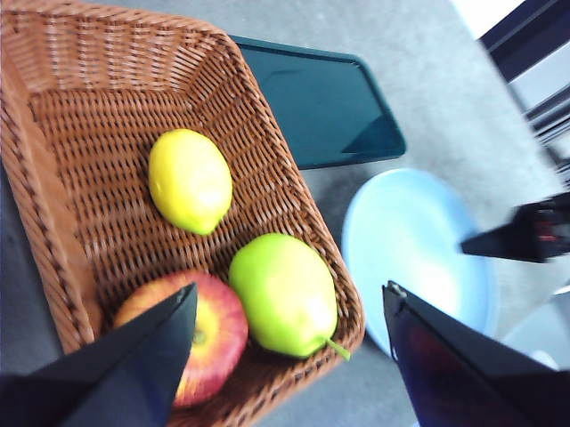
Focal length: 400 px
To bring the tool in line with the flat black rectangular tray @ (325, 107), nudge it right.
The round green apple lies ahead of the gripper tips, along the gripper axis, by 10.6 cm.
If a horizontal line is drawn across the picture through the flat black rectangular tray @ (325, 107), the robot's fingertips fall below it.
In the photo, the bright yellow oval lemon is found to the left of the gripper.
